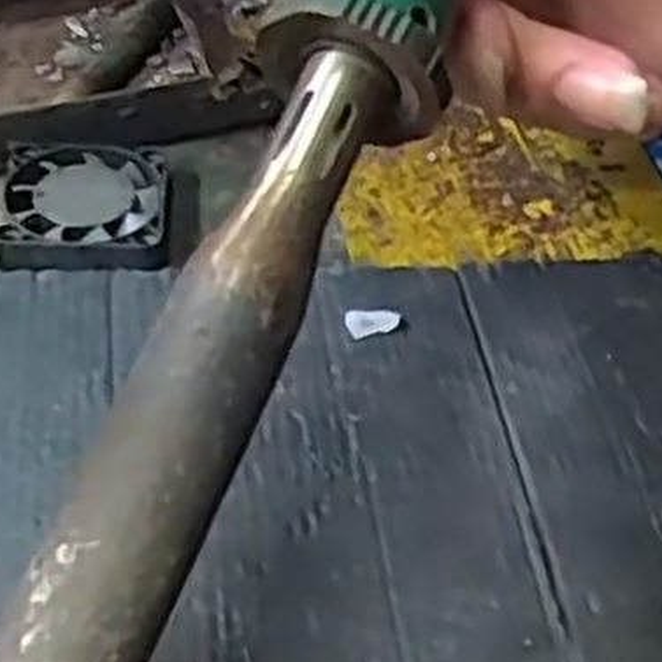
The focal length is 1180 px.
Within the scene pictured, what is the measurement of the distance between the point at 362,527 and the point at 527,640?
3.8cm

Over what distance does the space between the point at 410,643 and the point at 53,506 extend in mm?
74

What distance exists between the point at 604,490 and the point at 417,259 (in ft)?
0.266

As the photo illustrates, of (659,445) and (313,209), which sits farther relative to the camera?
(659,445)

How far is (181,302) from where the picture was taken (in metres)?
0.173

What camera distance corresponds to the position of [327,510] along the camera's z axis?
0.777ft

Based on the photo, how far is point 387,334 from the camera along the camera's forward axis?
27.1cm

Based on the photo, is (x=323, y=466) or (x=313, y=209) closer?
(x=313, y=209)

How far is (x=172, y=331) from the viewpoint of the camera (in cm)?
17.0

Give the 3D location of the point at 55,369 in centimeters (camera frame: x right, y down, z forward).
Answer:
(-6.1, 0.8, 25.6)

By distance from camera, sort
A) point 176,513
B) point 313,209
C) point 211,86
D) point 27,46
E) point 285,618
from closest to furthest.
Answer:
point 176,513 → point 313,209 → point 285,618 → point 211,86 → point 27,46

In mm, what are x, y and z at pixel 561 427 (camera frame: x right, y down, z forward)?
(49, 21, 255)

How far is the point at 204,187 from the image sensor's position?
12.24 inches

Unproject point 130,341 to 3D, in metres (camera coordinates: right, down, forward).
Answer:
(-0.046, 0.002, 0.266)

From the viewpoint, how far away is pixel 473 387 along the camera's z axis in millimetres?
263

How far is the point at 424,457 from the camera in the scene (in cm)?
24.8

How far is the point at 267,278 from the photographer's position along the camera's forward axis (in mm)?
173

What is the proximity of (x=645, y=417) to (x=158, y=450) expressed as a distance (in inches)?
5.26

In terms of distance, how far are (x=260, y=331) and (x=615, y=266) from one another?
5.89 inches

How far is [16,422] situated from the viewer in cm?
24.5

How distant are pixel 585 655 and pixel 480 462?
0.148 ft

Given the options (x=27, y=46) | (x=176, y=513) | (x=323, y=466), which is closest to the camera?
(x=176, y=513)
